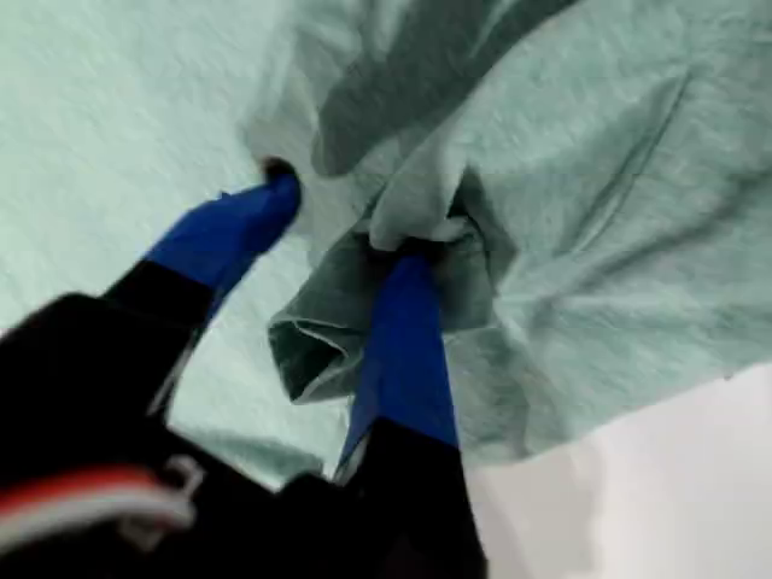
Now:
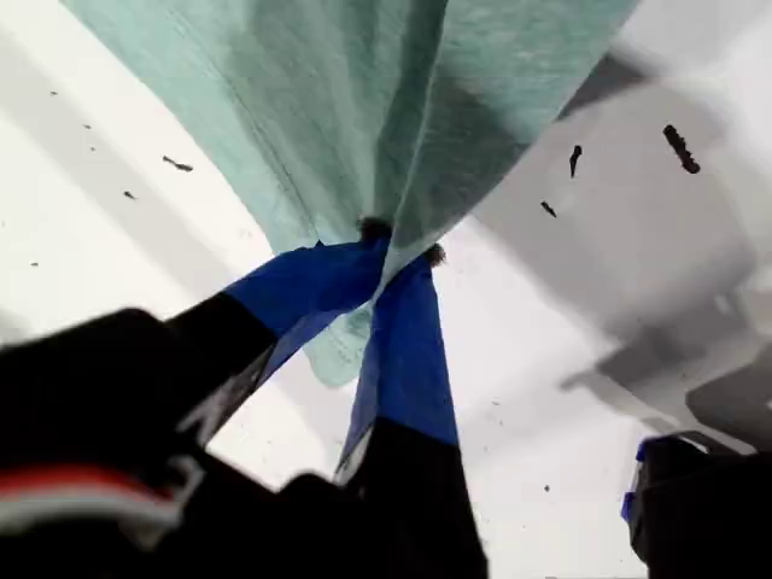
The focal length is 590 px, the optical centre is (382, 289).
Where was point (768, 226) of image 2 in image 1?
out of view
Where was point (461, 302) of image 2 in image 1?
out of view
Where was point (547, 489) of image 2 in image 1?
out of view
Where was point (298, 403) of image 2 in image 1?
out of view
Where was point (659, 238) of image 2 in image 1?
out of view
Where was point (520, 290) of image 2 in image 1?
out of view
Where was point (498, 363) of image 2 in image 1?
out of view
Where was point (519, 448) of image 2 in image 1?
out of view
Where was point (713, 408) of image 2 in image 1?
out of view
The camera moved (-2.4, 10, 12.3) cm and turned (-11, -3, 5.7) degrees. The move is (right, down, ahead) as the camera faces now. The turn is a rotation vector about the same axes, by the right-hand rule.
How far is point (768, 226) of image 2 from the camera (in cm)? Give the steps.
Match in image 1: out of view, so can't triangulate
Depth ≈ 15.5 cm
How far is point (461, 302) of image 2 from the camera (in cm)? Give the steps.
Match in image 1: out of view, so can't triangulate
Depth ≈ 21.0 cm
